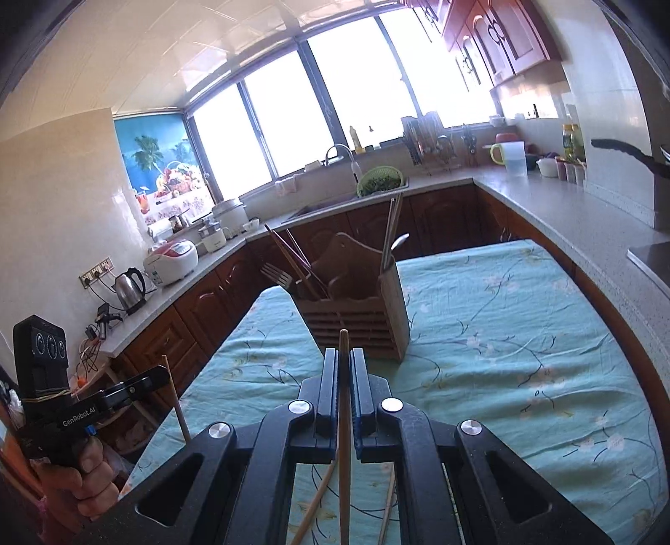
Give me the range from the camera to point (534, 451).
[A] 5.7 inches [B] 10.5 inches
A
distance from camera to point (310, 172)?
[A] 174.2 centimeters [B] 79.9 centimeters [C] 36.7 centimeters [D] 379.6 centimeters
A
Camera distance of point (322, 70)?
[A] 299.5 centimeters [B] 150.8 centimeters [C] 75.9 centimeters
B
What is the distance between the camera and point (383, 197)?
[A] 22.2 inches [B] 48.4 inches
B
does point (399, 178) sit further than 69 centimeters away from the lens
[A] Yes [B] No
A
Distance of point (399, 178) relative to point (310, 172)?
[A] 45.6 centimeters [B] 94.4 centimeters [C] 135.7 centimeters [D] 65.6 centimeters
D
